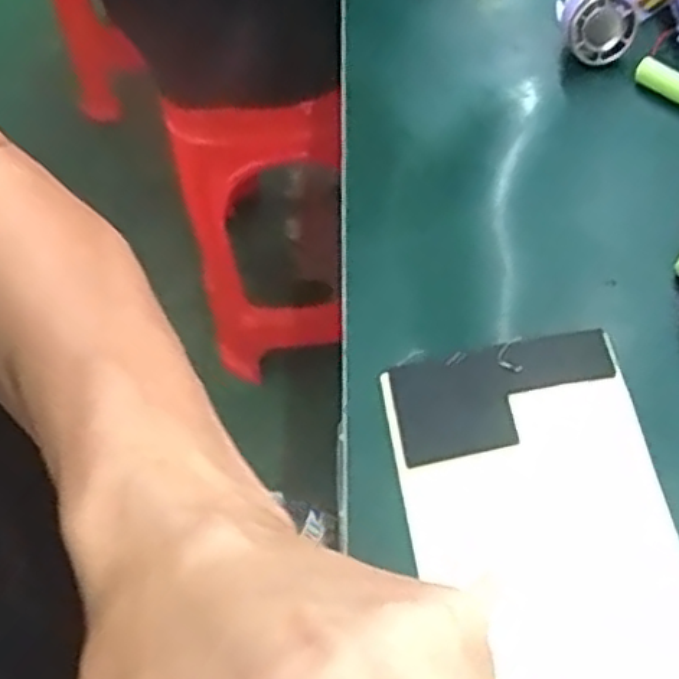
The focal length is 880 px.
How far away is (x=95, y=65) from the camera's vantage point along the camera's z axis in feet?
5.22

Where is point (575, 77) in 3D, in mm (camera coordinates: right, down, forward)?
(141, -155, 525)

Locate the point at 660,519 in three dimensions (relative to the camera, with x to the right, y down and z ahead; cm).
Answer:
(13.5, 7.6, 35.5)

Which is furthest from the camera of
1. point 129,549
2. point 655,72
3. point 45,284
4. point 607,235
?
point 655,72

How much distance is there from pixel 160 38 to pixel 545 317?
0.58 m

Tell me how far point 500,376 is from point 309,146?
682 millimetres

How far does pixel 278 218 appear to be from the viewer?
151.6cm

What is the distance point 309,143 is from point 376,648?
2.982 feet

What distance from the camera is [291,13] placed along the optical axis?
77.8 cm

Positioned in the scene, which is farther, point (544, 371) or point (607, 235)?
point (607, 235)

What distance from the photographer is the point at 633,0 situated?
19.73 inches

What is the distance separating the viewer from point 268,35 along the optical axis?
808mm

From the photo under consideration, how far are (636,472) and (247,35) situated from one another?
596mm

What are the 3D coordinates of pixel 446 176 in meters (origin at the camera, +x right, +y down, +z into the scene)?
(0.062, -0.092, 0.508)

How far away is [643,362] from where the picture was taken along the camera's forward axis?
417 millimetres

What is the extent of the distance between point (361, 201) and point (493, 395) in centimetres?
16.7

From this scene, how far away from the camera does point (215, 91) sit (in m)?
0.91

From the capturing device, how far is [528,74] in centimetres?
53.3

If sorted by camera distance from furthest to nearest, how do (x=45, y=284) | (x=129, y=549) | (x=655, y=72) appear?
(x=655, y=72) → (x=45, y=284) → (x=129, y=549)

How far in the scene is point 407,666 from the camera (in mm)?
169

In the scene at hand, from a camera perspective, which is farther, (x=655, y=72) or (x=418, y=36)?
(x=418, y=36)

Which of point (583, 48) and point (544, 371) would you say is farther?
point (583, 48)

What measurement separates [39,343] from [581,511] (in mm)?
221
